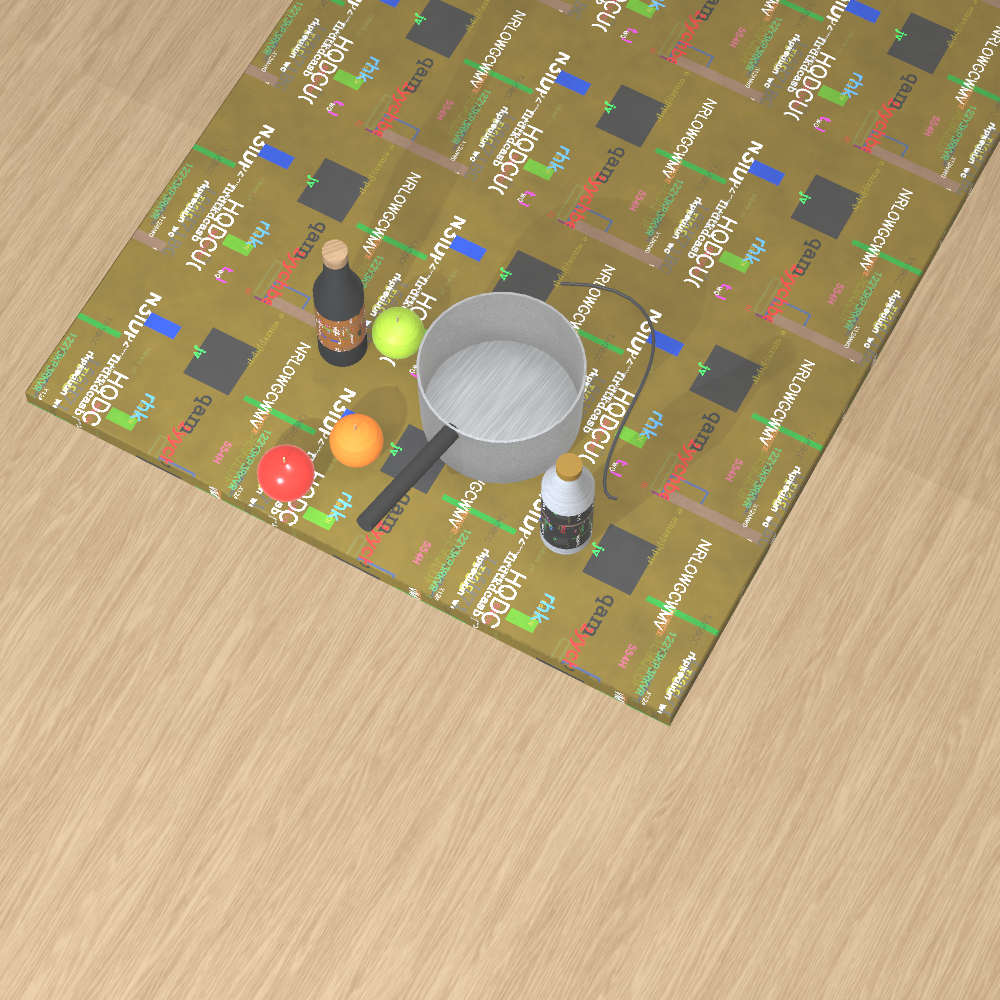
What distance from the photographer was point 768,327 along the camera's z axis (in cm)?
406.6

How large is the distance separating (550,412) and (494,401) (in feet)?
0.226

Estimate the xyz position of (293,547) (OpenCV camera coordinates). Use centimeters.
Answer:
(-30.3, 7.0, 490.6)

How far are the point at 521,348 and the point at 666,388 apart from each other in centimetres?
18.3

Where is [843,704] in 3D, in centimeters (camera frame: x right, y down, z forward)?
(49.4, 29.4, 480.2)

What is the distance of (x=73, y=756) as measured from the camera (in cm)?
476.4

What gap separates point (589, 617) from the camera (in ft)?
12.799

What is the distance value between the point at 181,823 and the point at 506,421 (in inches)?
39.89

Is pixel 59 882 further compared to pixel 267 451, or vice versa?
pixel 59 882

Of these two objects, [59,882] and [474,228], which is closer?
[474,228]

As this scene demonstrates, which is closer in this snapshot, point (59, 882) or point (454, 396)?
point (454, 396)

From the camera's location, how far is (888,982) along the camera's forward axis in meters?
4.624

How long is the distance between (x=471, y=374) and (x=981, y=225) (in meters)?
1.380

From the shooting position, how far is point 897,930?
4.657 m

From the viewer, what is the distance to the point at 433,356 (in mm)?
3995

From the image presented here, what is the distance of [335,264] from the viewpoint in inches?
151.35

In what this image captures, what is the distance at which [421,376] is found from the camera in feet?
12.996
